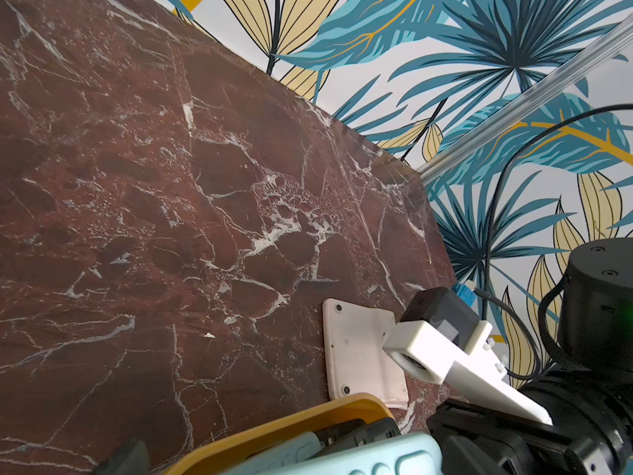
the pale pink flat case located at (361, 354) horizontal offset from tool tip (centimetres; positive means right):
+8.1
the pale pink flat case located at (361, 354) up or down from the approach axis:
down
